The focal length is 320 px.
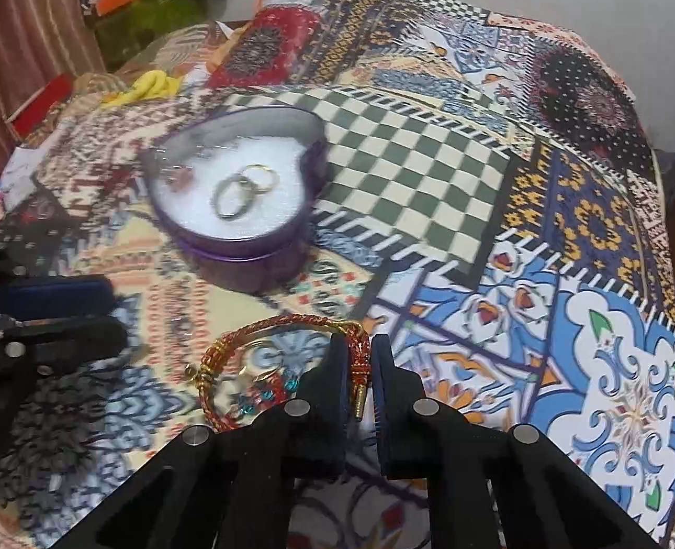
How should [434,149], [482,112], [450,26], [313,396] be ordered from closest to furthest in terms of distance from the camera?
1. [313,396]
2. [434,149]
3. [482,112]
4. [450,26]

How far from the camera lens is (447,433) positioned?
69 millimetres

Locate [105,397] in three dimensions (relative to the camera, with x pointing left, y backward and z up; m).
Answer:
(0.096, -0.101, -0.051)

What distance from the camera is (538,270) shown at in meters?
0.143

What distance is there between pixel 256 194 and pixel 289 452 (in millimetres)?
112

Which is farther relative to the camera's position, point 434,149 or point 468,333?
point 434,149

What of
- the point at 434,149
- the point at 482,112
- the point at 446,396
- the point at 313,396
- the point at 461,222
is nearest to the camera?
the point at 313,396

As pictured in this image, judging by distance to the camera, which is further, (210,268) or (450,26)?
(450,26)

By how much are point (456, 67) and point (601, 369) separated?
44.0 centimetres

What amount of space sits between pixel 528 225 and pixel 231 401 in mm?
172

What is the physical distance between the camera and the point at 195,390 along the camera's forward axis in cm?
11.1

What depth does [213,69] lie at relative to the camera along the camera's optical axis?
1.558 ft

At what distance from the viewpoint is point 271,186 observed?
146 millimetres

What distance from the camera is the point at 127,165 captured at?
0.200m

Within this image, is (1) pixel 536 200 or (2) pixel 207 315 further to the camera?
(1) pixel 536 200

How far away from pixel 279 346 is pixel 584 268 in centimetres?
16.6

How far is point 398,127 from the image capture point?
19.2 centimetres

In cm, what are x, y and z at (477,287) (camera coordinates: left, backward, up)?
(-6.4, -13.8, -0.6)

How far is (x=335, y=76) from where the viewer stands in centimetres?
38.9

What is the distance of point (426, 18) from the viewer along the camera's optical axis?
42.7cm

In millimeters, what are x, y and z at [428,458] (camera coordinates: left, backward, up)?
(-21, -66, -44)

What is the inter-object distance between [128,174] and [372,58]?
0.348 m

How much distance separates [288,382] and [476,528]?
0.089m
